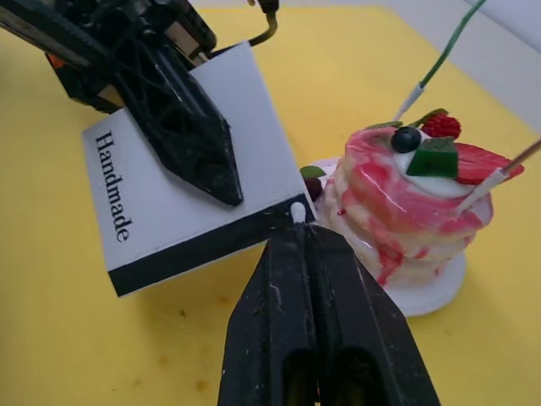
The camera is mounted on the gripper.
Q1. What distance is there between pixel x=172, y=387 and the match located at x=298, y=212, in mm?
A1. About 116 mm, straight-line.

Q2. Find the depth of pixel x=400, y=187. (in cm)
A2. It's about 18.6 cm away.

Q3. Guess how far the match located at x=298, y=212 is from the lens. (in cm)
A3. About 11.8 cm from the camera.

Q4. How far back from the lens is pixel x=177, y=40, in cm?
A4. Roughly 15.0 cm.

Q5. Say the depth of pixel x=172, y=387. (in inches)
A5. Looks like 6.8 in.

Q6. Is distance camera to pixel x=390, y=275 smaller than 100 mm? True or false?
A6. False

